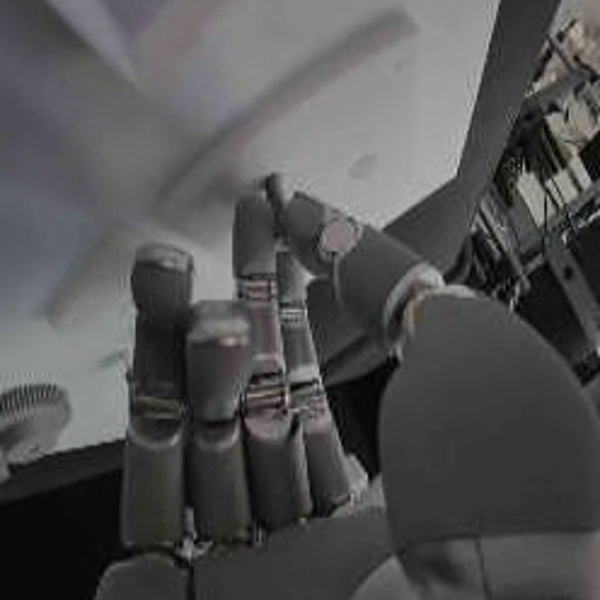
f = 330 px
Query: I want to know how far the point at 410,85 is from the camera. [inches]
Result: roughly 5.0 in
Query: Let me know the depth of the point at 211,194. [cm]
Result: roughly 12.7 cm
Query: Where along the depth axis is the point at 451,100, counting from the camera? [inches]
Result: roughly 6.0 in
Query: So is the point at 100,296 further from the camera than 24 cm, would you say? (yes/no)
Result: no
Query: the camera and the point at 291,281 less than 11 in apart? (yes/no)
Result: yes
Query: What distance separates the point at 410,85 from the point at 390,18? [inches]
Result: roughly 1.4 in
